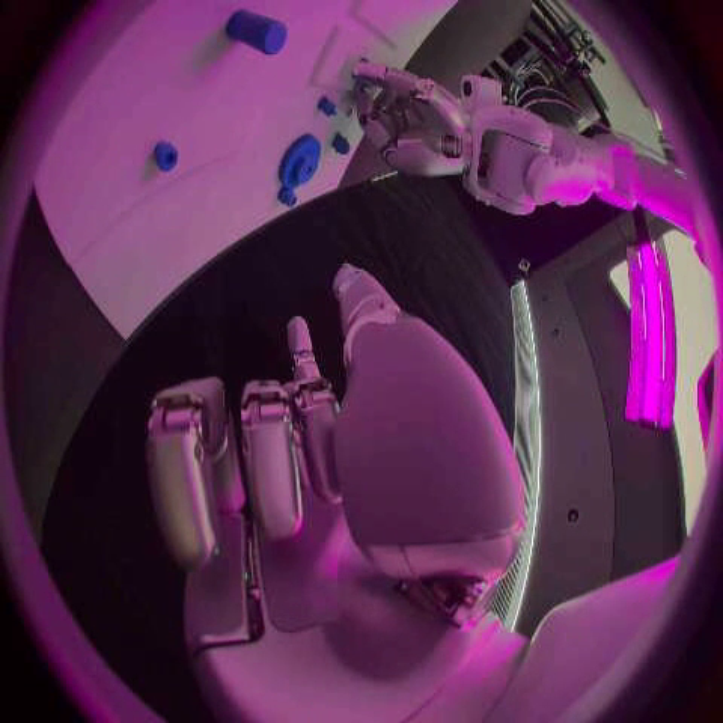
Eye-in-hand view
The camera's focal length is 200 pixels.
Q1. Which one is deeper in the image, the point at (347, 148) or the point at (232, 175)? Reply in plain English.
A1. It's the point at (347, 148).

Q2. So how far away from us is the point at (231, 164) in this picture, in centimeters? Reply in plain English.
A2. It's 12.9 cm away.

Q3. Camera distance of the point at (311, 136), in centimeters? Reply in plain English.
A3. Its depth is about 17.7 cm.

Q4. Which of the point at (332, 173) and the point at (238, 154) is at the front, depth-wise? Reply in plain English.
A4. That's the point at (238, 154).

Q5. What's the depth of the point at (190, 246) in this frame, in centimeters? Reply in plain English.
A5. About 15.3 cm.

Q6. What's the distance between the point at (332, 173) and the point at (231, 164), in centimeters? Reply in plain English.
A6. 21.2 cm

